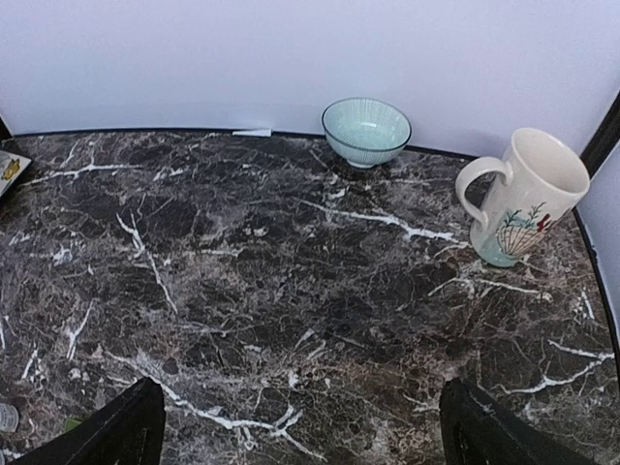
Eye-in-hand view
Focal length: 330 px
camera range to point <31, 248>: 0.35 m
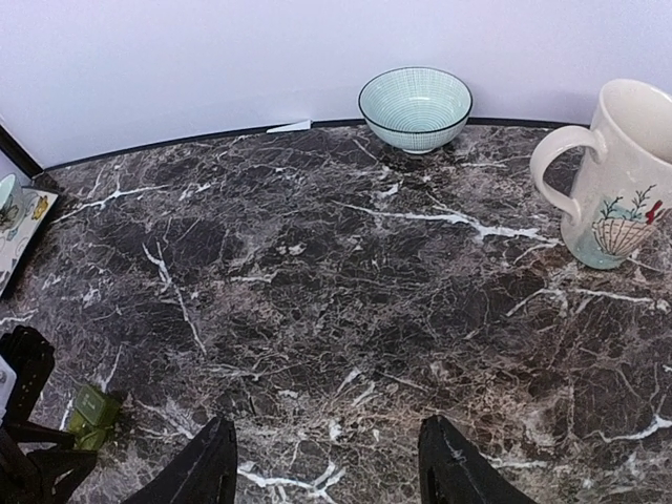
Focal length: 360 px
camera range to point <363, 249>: 0.32 m
